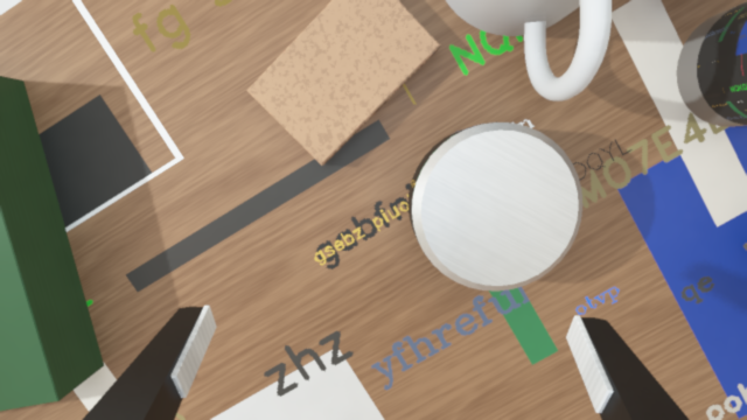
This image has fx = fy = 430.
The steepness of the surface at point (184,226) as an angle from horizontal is 0 degrees.
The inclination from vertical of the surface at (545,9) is 0 degrees.
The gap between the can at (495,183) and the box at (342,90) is 3.5 cm.
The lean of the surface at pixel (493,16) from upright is 0 degrees.
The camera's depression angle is 82 degrees.
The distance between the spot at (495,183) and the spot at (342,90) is 9.2 cm.
